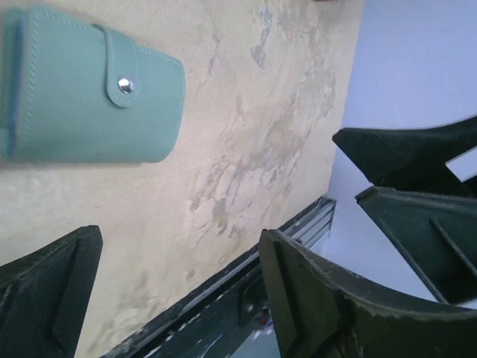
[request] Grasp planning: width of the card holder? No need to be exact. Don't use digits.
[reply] seven centimetres
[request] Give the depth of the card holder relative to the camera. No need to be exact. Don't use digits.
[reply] seventeen centimetres
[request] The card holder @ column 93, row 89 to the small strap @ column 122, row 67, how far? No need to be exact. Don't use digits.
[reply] two centimetres
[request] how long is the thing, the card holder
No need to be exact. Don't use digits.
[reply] eleven centimetres
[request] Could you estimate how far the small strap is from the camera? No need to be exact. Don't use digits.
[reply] eighteen centimetres
